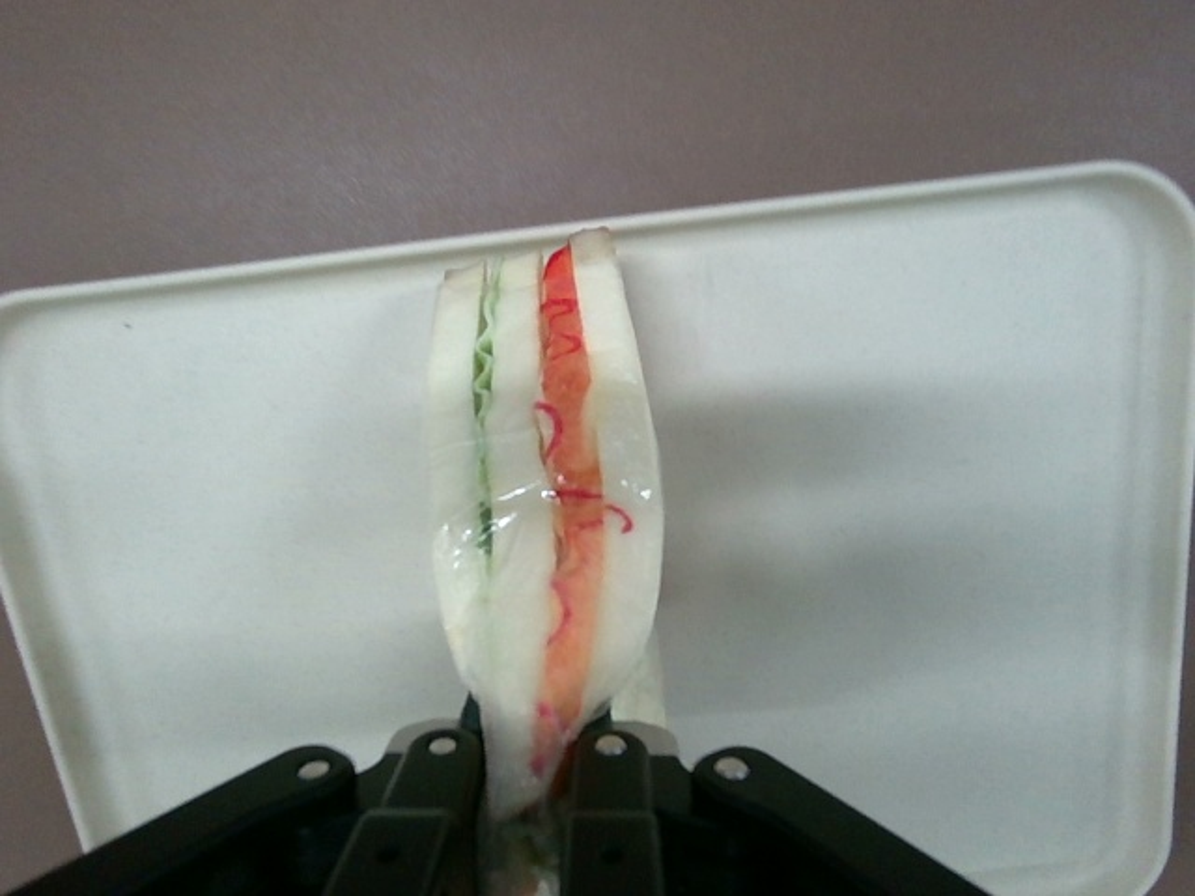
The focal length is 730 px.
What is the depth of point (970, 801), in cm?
26.1
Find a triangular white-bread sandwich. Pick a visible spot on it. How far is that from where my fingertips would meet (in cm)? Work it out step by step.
Where the fingertips would meet: pixel (548, 689), depth ≈ 16.3 cm
Triangular white-bread sandwich: pixel (542, 437), depth ≈ 14.6 cm
Forward = object depth - fingertip depth = 14.6 - 16.3 = -1.7 cm
Right of the fingertips ≈ 0.0 cm
Down from the fingertips ≈ -5.6 cm
Straight-line distance = √(forward² + right² + down²) = √((-1.7)² + 0.0² + (-5.6)²) = 5.9 cm
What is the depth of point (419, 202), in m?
0.217
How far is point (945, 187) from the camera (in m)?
0.214
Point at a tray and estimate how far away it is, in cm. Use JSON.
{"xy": [923, 383], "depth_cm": 22.8}
